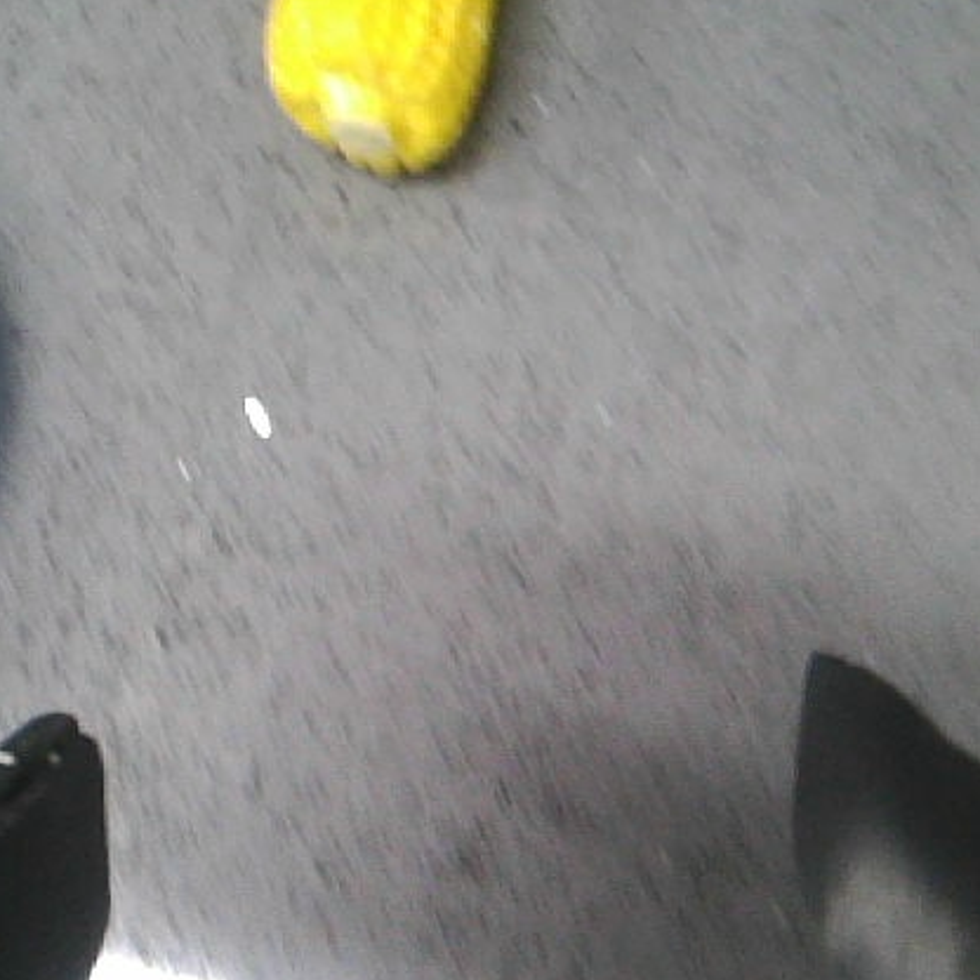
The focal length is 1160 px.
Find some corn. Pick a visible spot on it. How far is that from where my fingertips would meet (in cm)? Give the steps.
Where the fingertips would meet: pixel (465, 790), depth ~ 11.7 cm
Corn: pixel (382, 17), depth ~ 26.8 cm
Ahead = object depth - fingertip depth = 26.8 - 11.7 = 15.1 cm
Right of the fingertips ~ -1.5 cm
Down from the fingertips ~ -13.6 cm
Total distance = sqrt(ahead**2 + right**2 + down**2) = sqrt(15.1**2 + (-1.5)**2 + (-13.6)**2) = 20.4 cm
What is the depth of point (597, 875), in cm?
24.9
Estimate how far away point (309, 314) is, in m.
0.290
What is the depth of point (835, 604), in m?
0.268
